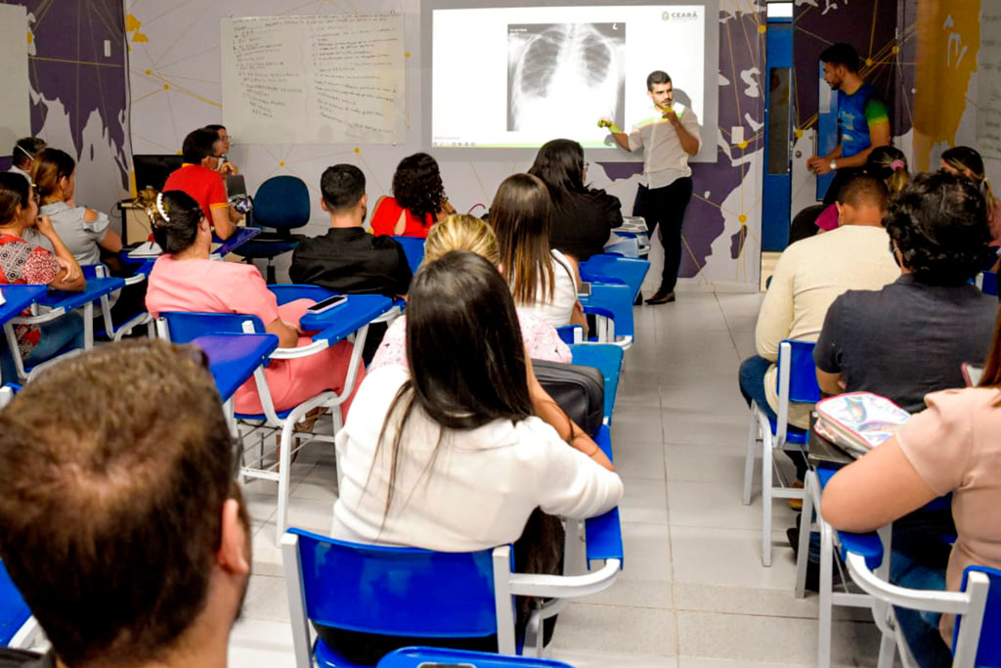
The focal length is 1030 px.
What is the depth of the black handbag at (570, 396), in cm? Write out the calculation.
Edge pixels: (532, 360), (596, 434)
True span ≈ 22.0 cm
Span in the image = sqrt((596 - 532)^2 + (434 - 360)^2) = 98 px
Distance from the camera = focal length * true span / span in the image = 1030 * 22.0 / 98 = 231.2 cm
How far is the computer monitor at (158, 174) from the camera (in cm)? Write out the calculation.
Edge pixels: (132, 163), (182, 163)
True span ≈ 36.5 cm
Span in the image = 182 - 132 = 50 px
Distance from the camera = focal length * true span / span in the image = 1030 * 36.5 / 50 = 751.9 cm
